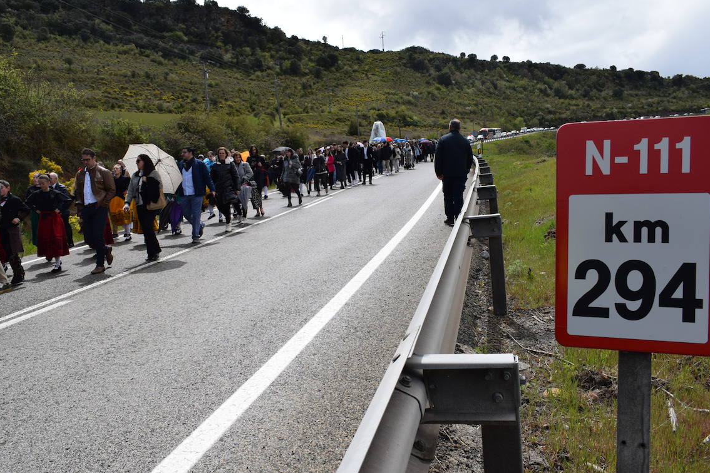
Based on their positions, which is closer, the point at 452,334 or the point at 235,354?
the point at 452,334

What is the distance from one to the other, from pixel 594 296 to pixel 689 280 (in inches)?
10.5

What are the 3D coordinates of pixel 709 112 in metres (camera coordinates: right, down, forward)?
(8.65, -3.03, 15.18)

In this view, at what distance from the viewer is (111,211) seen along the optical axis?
1407cm

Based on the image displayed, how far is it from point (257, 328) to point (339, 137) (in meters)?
61.2

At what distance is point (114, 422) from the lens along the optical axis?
403cm

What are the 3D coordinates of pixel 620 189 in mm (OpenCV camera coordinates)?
(816, -143, 1901)

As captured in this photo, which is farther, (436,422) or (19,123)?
(19,123)

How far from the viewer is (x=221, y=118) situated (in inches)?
1453

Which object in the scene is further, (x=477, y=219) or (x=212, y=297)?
(x=212, y=297)

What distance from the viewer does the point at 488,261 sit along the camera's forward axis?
8.72 metres

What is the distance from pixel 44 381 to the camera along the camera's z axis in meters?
4.89

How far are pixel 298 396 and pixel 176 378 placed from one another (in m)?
1.15

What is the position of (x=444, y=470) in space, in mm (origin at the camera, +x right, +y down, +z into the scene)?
(464, 1214, 3130)

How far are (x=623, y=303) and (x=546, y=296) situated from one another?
176 inches

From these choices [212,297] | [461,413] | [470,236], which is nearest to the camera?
[461,413]

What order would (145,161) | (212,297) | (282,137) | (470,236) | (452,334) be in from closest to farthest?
(452,334) → (470,236) → (212,297) → (145,161) → (282,137)

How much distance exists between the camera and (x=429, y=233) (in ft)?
38.6

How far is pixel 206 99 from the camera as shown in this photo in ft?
171

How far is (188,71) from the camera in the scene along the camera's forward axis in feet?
254

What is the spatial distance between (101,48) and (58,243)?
72481 mm

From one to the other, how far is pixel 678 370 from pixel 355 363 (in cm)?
233

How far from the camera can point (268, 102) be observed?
7771cm
